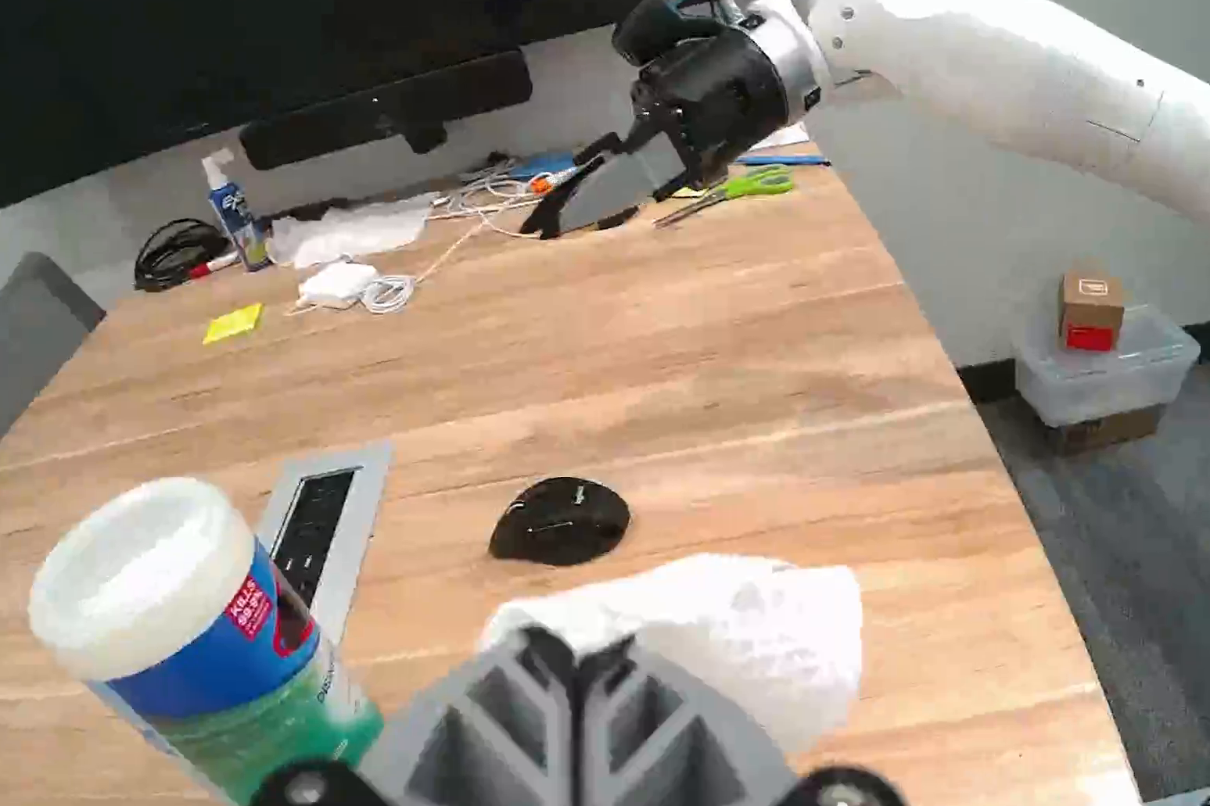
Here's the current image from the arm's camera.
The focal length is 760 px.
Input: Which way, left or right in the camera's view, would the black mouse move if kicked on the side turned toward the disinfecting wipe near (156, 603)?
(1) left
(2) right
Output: 2
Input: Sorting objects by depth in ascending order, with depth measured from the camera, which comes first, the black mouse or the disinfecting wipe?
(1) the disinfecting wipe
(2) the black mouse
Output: 1
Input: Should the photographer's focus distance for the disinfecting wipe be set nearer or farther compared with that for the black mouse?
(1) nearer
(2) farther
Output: 1
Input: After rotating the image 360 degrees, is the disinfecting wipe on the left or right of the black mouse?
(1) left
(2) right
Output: 1
